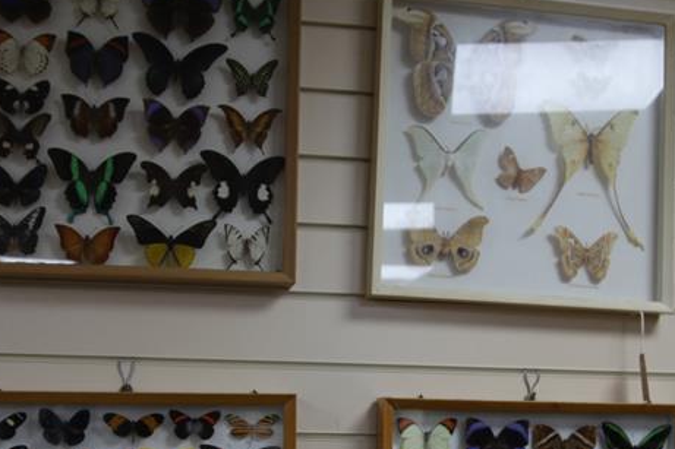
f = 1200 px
How far away does the black butterfly located at <174, 66> sit from the point where this was shot? [m] Round it.
around 1.3m
What distance is the butterfly specimen located at <589, 155> from the camera at? [m] Round it.
around 1.4m
distance from camera to the spot at pixel <598, 284>? [m] Round it.
around 1.4m
What depth does the camera see the spot at pixel <128, 176> at? [m] Round it.
around 1.3m
